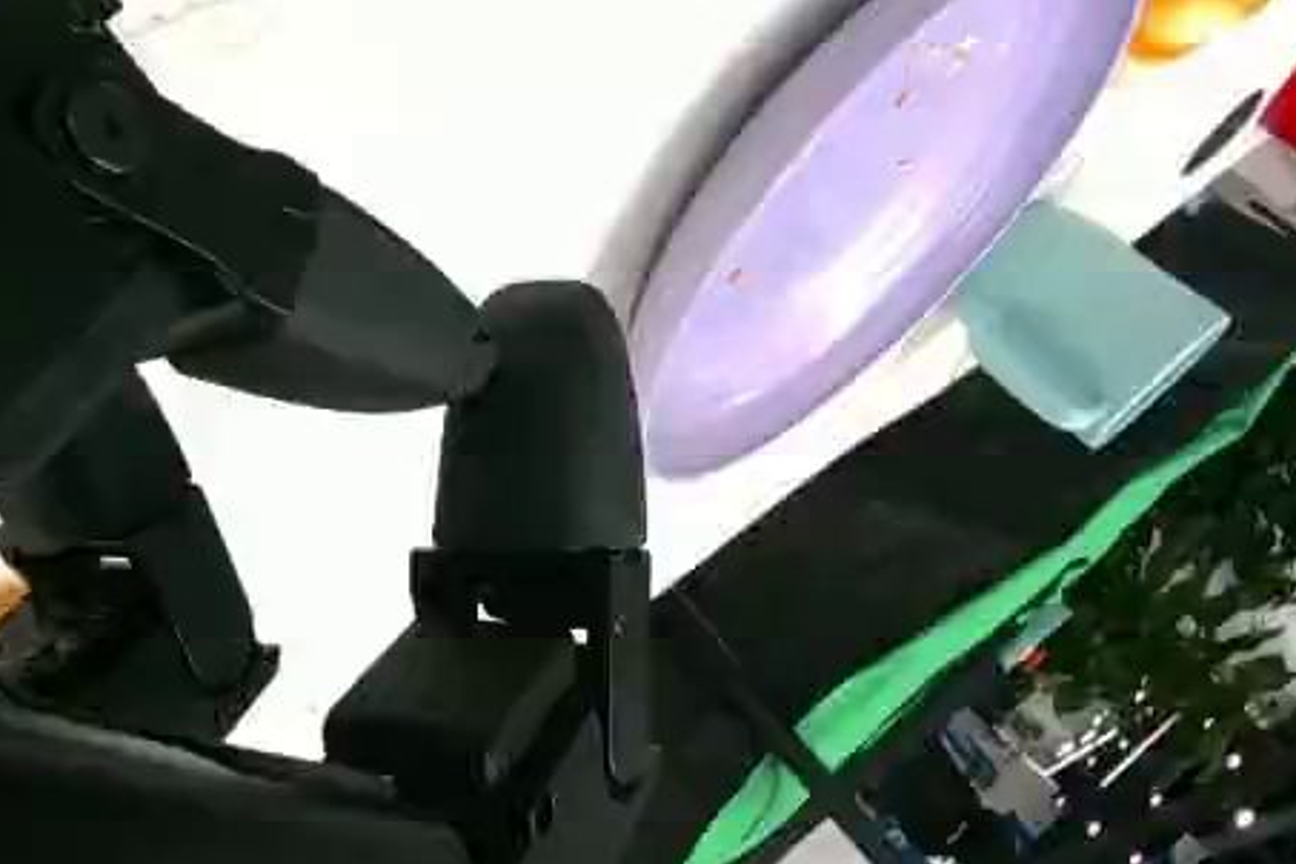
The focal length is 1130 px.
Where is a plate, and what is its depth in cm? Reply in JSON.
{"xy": [891, 175], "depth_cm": 35.8}
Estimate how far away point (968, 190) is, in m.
0.388
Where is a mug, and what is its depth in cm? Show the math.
Position in the image: (1088, 330)
Edges: (1016, 395), (1140, 253)
Apparent size = √((1140 - 1016)² + (395 - 253)²) = 189 px
Real size ≈ 8.0 cm
Distance = focal length × real size / apparent size = 1130 × 8.0 / 189 = 47.8 cm
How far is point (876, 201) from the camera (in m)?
0.368
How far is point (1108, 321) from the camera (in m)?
0.473
